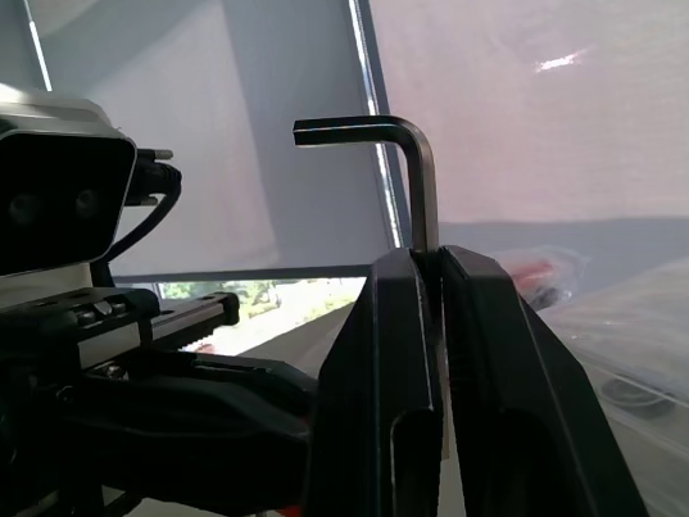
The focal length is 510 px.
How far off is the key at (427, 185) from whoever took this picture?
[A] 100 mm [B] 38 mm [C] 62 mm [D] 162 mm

A

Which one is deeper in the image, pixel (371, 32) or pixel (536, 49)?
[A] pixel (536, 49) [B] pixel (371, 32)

B

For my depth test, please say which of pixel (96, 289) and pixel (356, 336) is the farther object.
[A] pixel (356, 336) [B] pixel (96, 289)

B

